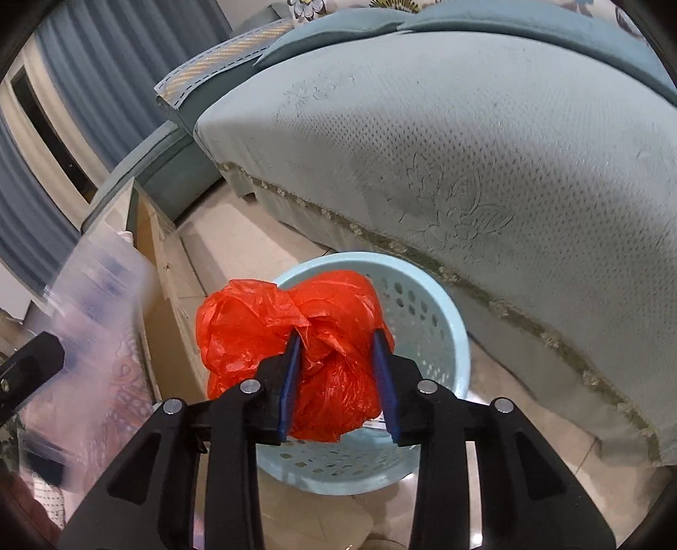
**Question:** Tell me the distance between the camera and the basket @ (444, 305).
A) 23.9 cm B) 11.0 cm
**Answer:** A)

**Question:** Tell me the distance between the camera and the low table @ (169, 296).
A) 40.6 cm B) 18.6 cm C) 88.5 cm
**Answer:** A)

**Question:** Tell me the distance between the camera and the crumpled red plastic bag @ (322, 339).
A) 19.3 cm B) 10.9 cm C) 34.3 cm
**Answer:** B)

